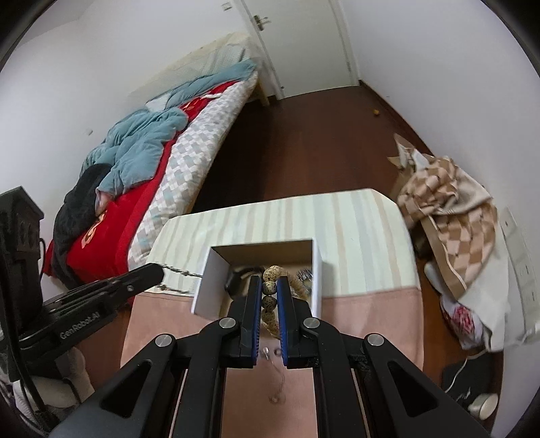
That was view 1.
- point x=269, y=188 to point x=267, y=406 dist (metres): 1.1
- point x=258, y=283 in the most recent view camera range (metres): 0.1
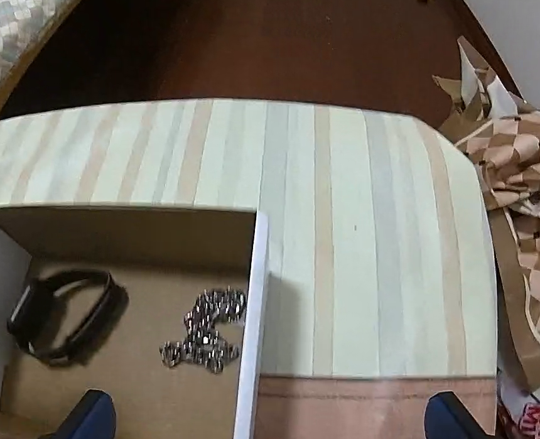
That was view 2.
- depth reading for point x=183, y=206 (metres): 0.2
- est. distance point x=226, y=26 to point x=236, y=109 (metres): 1.0
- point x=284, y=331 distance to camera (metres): 0.2
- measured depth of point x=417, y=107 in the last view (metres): 1.0
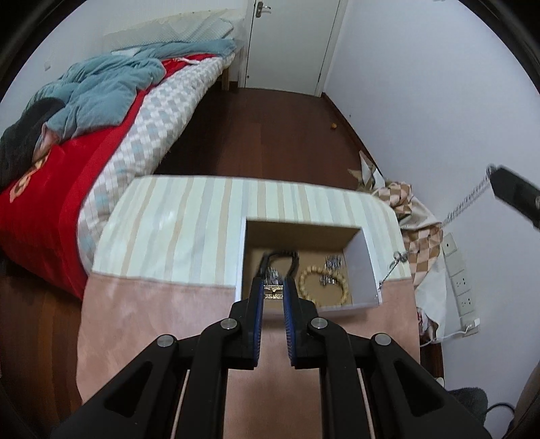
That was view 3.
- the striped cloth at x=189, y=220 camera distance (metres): 0.3
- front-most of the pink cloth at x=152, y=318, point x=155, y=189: pink cloth at x=152, y=318
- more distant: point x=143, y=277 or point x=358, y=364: point x=143, y=277
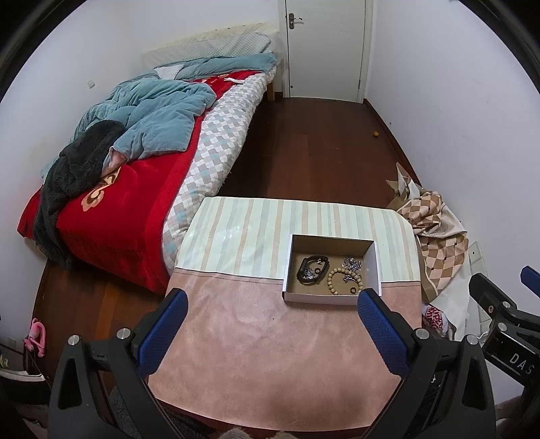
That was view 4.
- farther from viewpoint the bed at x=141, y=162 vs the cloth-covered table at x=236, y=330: bed
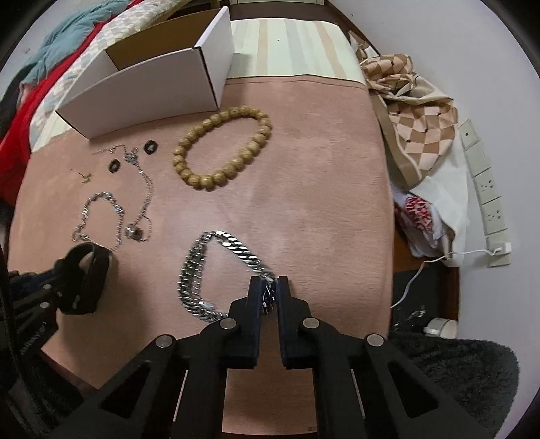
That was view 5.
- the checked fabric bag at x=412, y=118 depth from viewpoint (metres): 0.5
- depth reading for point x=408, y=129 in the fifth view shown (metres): 0.5
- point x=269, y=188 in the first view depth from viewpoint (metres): 1.2
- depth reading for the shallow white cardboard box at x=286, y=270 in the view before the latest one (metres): 0.4
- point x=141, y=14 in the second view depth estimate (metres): 1.2
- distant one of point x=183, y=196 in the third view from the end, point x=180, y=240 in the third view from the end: point x=183, y=196 in the third view from the end
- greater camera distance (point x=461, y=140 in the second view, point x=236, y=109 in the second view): point x=461, y=140 in the second view
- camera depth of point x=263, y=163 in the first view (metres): 1.4
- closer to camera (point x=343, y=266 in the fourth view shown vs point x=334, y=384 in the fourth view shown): point x=334, y=384 in the fourth view shown
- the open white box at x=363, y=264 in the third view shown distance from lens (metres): 0.3
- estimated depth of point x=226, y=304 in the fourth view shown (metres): 0.4
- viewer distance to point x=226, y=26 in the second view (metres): 1.2
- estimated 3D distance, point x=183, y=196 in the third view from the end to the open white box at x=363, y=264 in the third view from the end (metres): 0.3
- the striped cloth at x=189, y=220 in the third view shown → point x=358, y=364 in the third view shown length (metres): 0.3
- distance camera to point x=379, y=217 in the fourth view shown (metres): 0.5
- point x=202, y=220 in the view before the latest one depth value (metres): 0.5
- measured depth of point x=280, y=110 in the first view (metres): 1.8
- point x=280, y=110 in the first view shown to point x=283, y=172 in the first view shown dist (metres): 1.0
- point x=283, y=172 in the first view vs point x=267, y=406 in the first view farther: point x=283, y=172 in the first view
